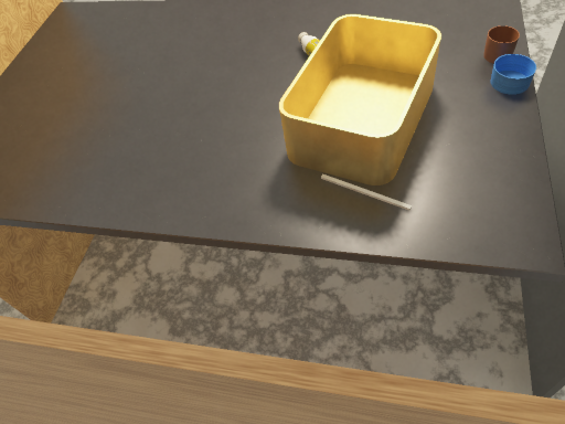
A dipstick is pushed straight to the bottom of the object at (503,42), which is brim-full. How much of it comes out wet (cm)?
5
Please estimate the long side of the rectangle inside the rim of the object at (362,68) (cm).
36
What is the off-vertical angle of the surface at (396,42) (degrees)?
0
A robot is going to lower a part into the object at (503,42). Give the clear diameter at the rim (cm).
7
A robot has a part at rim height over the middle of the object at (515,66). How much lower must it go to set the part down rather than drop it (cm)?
4
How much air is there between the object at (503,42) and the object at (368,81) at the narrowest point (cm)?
16
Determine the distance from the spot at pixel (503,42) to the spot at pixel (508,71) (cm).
9
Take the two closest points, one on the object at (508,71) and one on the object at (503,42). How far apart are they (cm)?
2
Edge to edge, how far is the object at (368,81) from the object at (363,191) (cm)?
1
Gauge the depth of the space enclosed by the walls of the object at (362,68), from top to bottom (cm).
14
